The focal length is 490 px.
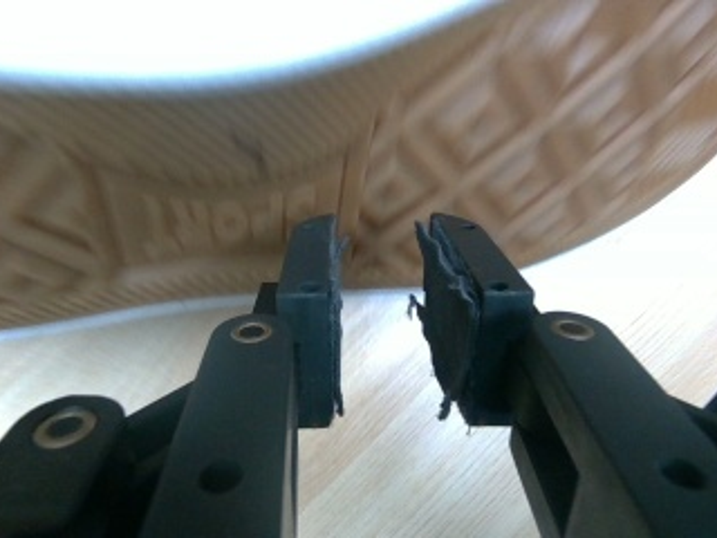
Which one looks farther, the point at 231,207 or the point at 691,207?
the point at 691,207

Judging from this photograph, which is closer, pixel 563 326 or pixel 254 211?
pixel 563 326

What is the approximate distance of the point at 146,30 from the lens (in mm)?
121

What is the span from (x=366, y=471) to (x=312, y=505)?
0.066ft

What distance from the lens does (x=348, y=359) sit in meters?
0.15

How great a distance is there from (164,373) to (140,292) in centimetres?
2.5

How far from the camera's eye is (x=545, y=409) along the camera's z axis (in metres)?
0.07

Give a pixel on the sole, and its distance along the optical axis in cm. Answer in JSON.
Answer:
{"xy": [157, 211], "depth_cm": 12.5}

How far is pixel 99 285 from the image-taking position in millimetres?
135

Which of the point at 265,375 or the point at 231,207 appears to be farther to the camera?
the point at 231,207

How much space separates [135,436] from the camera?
2.55 inches

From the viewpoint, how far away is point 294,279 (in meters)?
0.09

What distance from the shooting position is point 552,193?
147mm

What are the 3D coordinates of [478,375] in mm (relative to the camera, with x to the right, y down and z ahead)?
(21, 19, 85)

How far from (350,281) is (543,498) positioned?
0.276 feet

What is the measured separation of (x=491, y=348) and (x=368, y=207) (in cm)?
6.6

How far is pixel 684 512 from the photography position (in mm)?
47

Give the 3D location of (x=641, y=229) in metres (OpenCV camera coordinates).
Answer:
(0.099, -0.014, 0.170)
